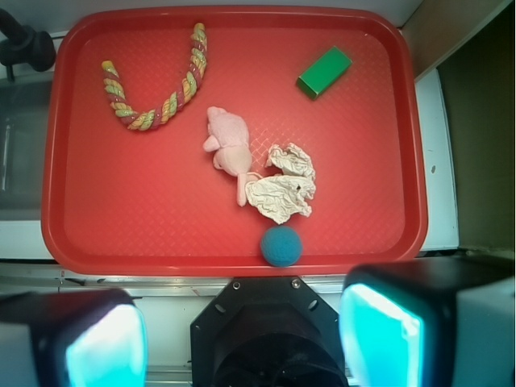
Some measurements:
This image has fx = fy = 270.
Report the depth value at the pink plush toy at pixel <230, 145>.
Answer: The depth is 27.3 centimeters.
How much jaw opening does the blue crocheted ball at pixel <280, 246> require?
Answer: 4.0 centimeters or so.
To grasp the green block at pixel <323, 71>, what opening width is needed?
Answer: About 3.2 centimeters.
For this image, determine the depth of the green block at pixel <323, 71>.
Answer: 29.8 centimeters or so.
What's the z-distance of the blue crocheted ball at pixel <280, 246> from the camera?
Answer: About 26.0 centimeters from the camera.
